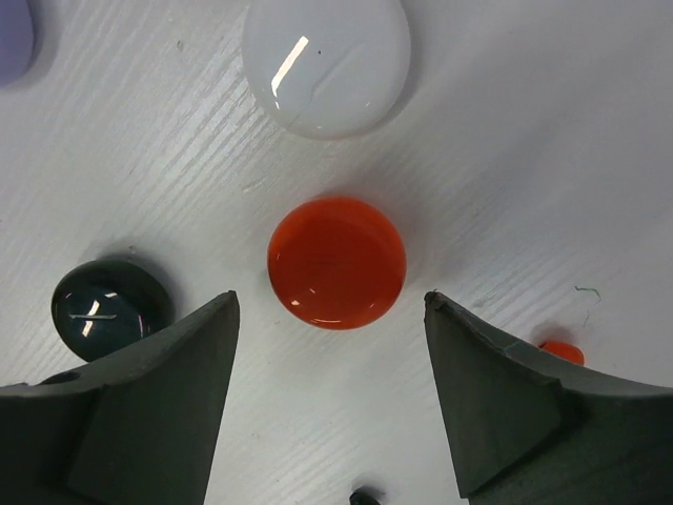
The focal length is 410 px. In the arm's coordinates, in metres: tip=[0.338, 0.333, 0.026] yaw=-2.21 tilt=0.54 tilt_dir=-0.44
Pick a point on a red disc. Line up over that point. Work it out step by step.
Red disc: at (338, 258)
Going straight down, the gripper lands at: (331, 300)
Gap right in the image: about 0.003 m
Gap up in the image: about 0.019 m
Image right, in the arm's axes = (cos(yaw), sin(yaw)) = (cos(-2.21), sin(-2.21)) = (-0.597, -0.803)
Image up, in the arm's axes = (-sin(yaw), cos(yaw)) = (0.803, -0.597)
Move = gap right * image right + gap up * image up = 0.003 * (-0.597, -0.803) + 0.019 * (0.803, -0.597) = (0.013, -0.014) m
New position = tip + move = (0.338, 0.333) + (0.013, -0.014) = (0.351, 0.319) m
Length of the move = sqrt(0.013^2 + (-0.014)^2) = 0.019 m
Lined up to begin with (within 0.02 m)? 0.019 < 0.02, so yes
